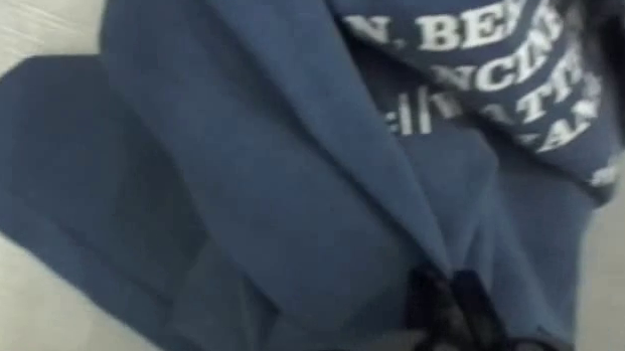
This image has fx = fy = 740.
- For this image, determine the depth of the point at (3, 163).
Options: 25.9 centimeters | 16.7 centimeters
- 25.9 centimeters
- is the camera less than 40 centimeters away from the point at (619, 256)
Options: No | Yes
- Yes
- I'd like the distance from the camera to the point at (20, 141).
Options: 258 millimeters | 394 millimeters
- 258 millimeters
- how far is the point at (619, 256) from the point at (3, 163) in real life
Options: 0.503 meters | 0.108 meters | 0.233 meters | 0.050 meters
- 0.233 meters
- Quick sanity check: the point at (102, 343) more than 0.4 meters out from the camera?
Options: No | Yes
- No
